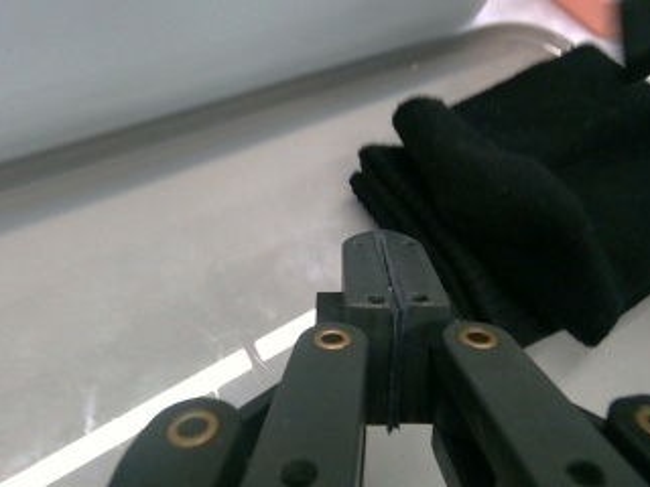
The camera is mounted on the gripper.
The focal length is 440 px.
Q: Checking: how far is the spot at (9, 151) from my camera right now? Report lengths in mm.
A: approx. 138 mm
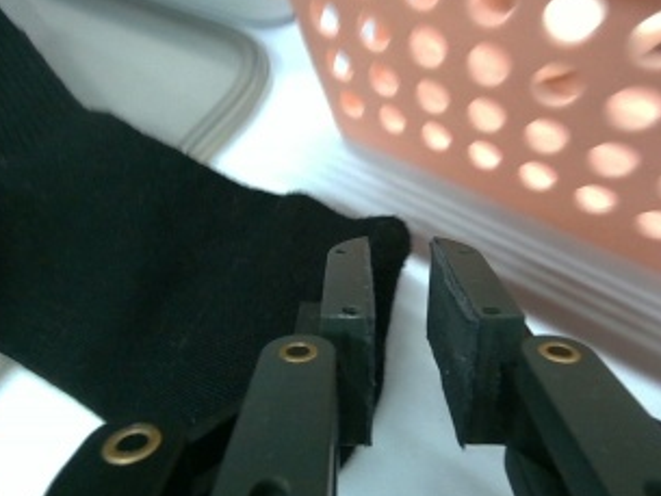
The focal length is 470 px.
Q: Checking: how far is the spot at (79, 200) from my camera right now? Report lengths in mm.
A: approx. 174 mm
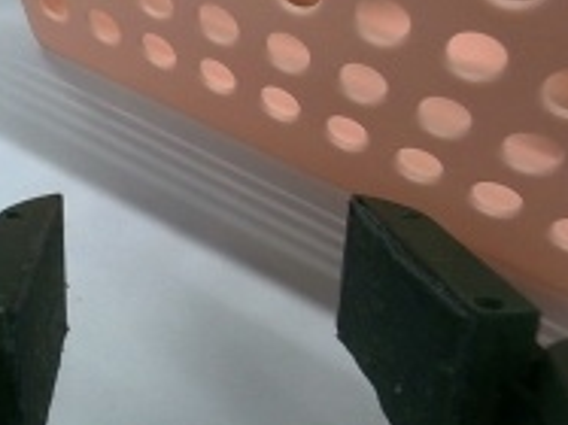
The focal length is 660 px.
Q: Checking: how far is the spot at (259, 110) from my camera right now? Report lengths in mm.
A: approx. 144 mm
